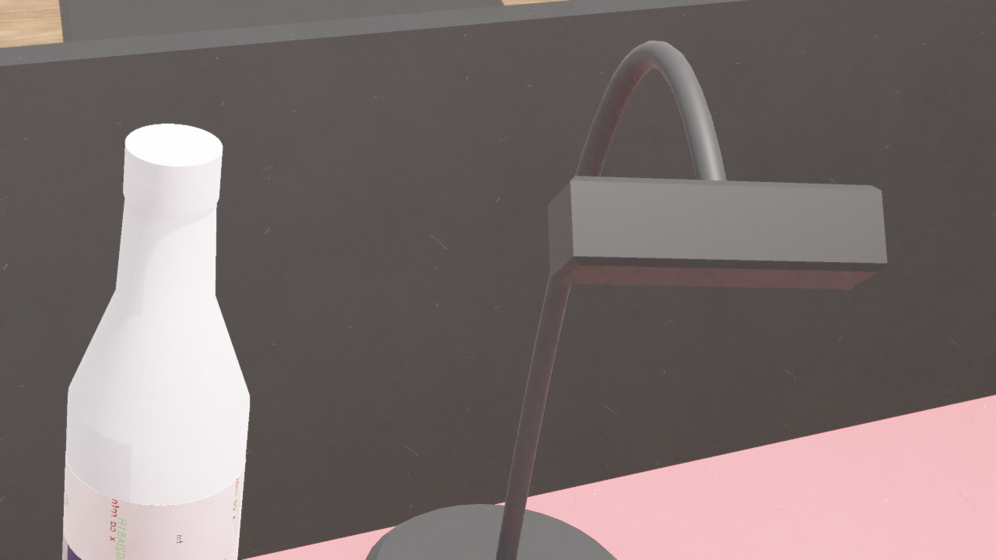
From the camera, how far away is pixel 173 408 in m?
0.655

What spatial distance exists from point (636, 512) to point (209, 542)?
0.877 ft

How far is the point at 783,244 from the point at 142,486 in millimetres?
232

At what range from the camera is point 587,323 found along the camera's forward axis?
1.193 m

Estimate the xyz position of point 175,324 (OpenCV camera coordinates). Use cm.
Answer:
(-10.3, 1.4, 65.0)

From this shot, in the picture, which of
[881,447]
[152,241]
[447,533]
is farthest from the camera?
[881,447]

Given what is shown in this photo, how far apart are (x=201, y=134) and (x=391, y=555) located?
240mm

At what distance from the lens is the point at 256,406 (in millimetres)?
1101

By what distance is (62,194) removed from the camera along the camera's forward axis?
38.54 inches

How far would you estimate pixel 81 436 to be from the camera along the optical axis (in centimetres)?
66.5

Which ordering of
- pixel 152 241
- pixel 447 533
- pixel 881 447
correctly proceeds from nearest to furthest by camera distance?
1. pixel 152 241
2. pixel 447 533
3. pixel 881 447

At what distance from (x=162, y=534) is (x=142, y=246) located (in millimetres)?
100

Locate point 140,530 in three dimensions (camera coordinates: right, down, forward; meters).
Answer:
(-0.117, 0.082, 0.671)

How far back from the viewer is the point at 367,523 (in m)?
1.184

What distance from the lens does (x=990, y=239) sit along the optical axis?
1.336 metres

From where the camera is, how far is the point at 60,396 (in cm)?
103.5

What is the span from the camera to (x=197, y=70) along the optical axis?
0.982m

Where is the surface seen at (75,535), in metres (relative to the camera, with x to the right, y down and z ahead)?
(-0.142, 0.086, 0.685)

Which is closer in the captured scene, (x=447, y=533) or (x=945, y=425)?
(x=447, y=533)

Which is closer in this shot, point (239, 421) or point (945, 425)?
point (239, 421)

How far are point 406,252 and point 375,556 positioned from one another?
30.8 centimetres
